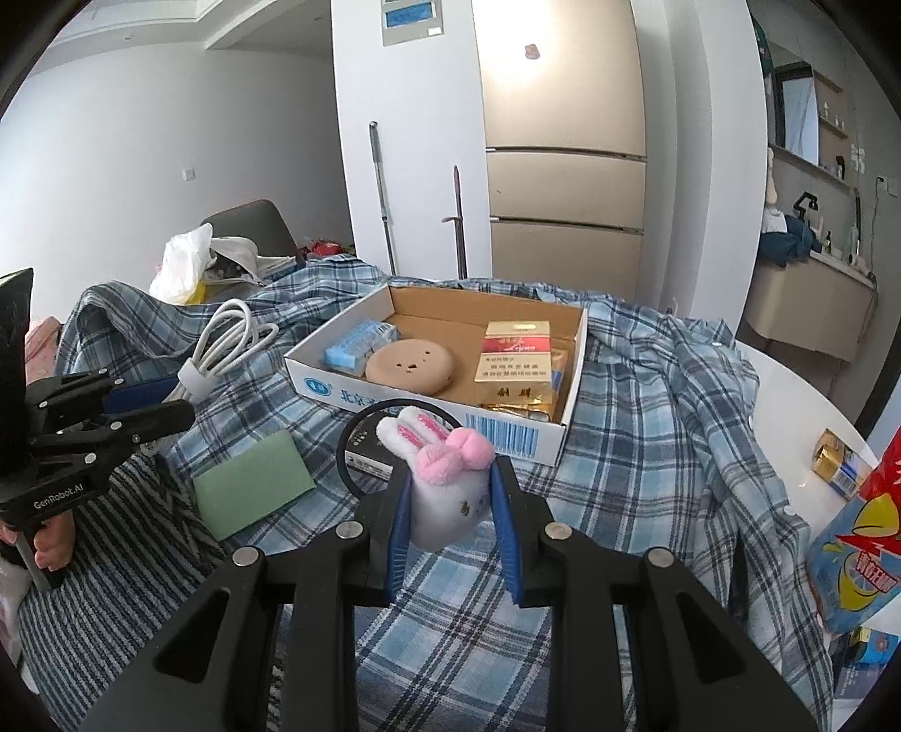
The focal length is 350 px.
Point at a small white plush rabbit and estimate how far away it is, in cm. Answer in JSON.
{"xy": [449, 463], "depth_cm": 10.4}
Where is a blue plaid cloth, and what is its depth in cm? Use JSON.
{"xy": [664, 463], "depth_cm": 21.0}
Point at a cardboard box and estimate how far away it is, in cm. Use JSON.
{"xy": [451, 318], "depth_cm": 40.2}
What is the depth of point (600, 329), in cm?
35.2
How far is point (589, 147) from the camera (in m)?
0.828
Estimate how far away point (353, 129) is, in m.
1.457
